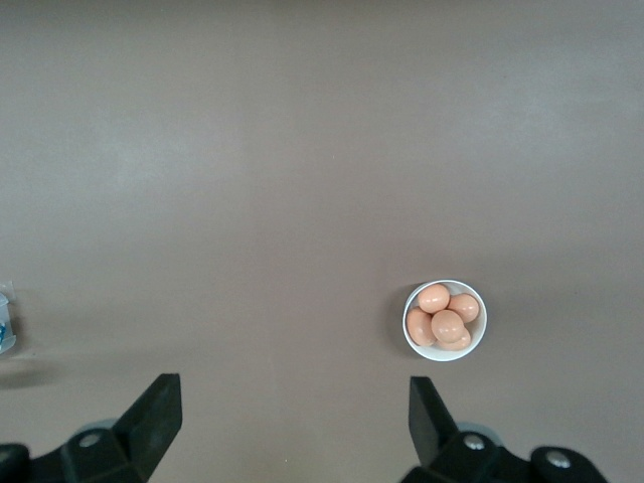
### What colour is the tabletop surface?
The surface is a greyish beige.

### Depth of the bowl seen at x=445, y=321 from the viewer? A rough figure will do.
The bowl seen at x=445, y=321 sits about 51 centimeters away.

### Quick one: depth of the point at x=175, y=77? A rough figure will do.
Close to 54 centimeters.

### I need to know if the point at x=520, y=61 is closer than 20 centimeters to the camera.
No

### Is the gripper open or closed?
It's open.

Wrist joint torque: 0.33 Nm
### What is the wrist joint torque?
The wrist joint torque is 0.33 Nm.

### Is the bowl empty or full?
Full.

